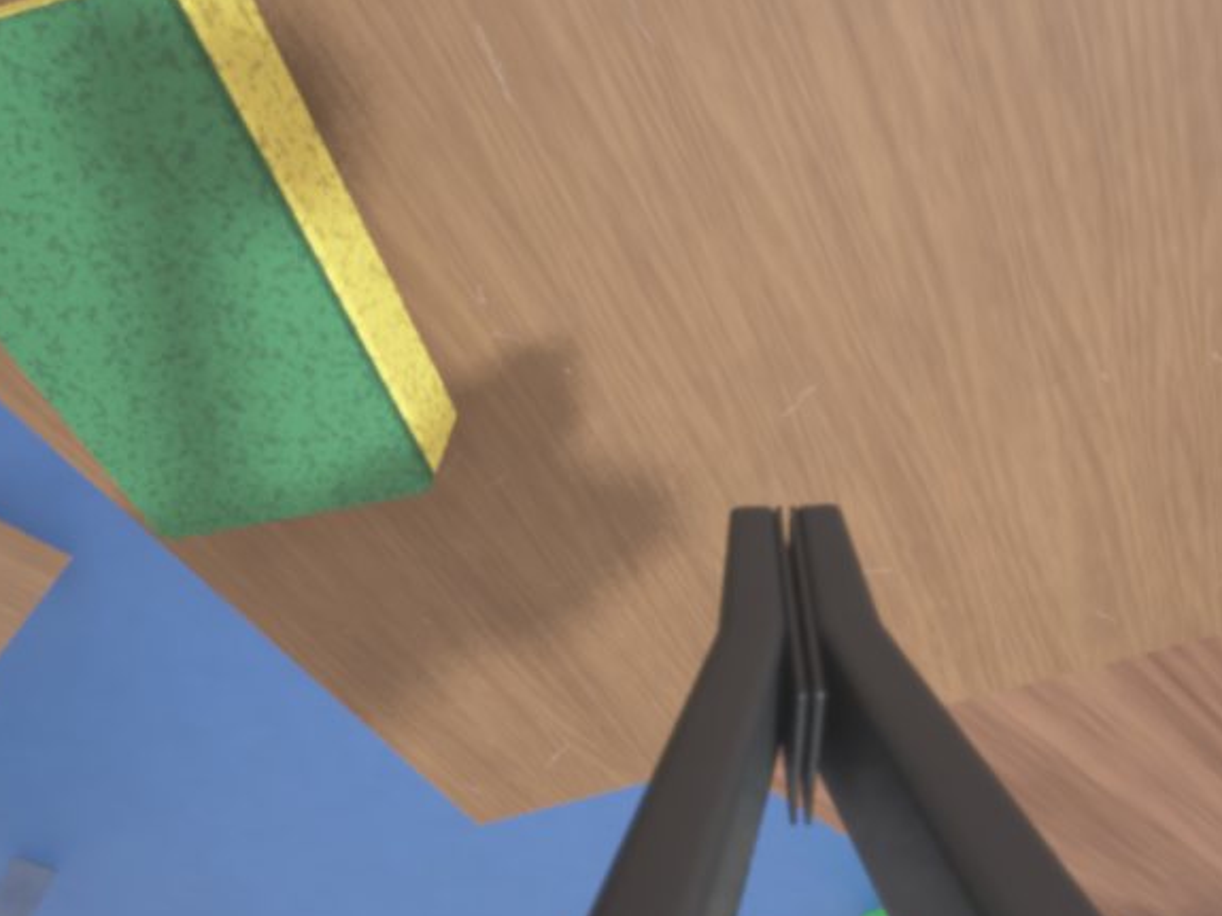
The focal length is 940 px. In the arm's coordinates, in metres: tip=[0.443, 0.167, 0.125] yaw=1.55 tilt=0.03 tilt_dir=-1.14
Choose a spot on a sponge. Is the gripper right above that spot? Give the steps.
Sponge: at (179, 251)
Spot straight below the gripper: (752, 196)
Error right in the picture ≈ -0.115 m
Error up in the picture ≈ 0.004 m
Picture right, in the arm's axes = (cos(yaw), sin(yaw)) = (cos(1.55), sin(1.55)) = (0.021, 1.000)
Picture up, in the arm's axes = (-sin(yaw), cos(yaw)) = (-1.000, 0.021)
Move = error right · picture right + error up · picture up = -0.115 · (0.021, 1.000) + 0.004 · (-1.000, 0.021) = (-0.006, -0.115) m
Target = tip + move = (0.443, 0.167) + (-0.006, -0.115) = (0.437, 0.052) m
Length of the move = √((-0.006)² + (-0.115)²) = 0.115 m
Lined up (within 0.02 m)? 0.115 ≥ 0.02, so no
